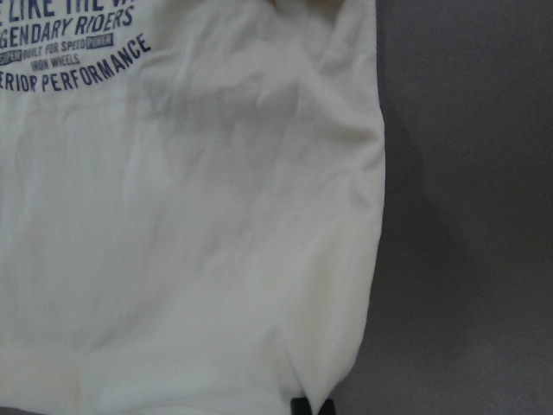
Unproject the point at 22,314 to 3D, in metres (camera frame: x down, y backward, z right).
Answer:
(0.071, -0.263, -0.169)

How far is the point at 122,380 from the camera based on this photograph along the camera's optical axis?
235 mm

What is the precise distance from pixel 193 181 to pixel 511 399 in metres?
0.202

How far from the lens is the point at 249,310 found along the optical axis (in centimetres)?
21.5

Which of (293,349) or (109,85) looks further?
(109,85)

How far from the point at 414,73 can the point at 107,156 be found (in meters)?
0.178

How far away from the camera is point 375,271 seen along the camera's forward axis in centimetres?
21.1

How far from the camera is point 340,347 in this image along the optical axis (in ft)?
0.541

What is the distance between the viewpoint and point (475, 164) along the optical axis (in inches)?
7.64

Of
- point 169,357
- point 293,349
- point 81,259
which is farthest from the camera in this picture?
point 81,259

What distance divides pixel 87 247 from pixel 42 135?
0.248ft

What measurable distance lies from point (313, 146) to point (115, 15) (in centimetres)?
13.6

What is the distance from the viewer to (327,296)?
0.585 ft

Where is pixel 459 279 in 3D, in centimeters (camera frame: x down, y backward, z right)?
(3.7, -20.1, 9.2)

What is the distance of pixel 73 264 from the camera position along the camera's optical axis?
25.2 cm

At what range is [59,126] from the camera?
9.64 inches

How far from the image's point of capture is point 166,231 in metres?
0.234

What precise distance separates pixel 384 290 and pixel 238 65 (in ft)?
0.465

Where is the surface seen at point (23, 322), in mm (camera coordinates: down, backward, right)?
(77, -263, -168)

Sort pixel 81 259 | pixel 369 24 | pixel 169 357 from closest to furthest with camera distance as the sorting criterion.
pixel 369 24, pixel 169 357, pixel 81 259

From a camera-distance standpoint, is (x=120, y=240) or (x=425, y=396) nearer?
(x=425, y=396)

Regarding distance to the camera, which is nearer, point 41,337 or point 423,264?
point 423,264

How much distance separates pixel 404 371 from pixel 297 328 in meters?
0.079
